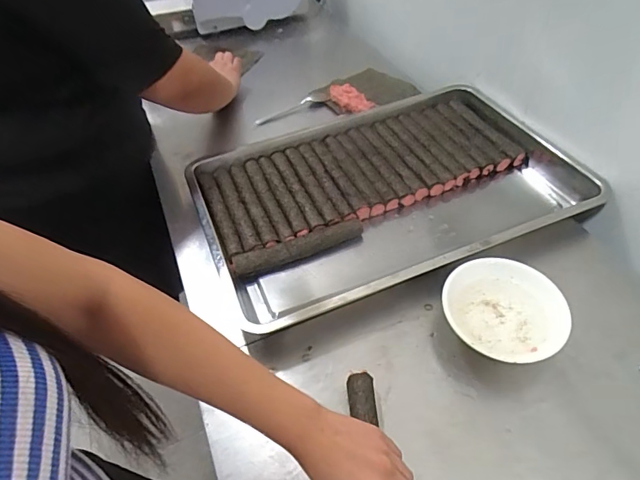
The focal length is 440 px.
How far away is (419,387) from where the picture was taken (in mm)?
520

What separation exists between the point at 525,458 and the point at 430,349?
0.150 m

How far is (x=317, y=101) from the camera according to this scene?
942mm

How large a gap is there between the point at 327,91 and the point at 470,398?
2.209 feet

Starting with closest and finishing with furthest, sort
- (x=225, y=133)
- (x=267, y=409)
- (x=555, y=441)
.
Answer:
(x=267, y=409) < (x=555, y=441) < (x=225, y=133)

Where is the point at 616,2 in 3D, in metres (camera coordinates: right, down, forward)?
(0.493, -0.394, 0.735)

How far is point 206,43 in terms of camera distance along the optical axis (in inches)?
45.48

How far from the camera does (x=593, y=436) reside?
0.480m

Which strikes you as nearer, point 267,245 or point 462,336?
point 462,336

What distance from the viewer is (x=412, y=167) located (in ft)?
2.467

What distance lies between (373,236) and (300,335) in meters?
0.215

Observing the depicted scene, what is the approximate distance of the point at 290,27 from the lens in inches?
46.69

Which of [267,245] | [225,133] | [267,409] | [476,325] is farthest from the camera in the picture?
[225,133]

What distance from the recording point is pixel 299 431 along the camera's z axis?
0.390 meters

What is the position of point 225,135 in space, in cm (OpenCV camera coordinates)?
(-20.7, -22.9, 96.7)

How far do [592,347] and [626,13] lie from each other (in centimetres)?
58.6

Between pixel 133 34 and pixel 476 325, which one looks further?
pixel 133 34

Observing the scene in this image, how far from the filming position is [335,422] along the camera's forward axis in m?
0.410

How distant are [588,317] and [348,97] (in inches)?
23.34

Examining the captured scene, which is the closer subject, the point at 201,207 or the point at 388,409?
the point at 388,409

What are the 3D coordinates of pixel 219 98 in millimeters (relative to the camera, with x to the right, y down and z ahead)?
(-179, -252, 790)

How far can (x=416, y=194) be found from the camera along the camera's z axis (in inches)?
28.28

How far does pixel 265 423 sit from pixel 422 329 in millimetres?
264
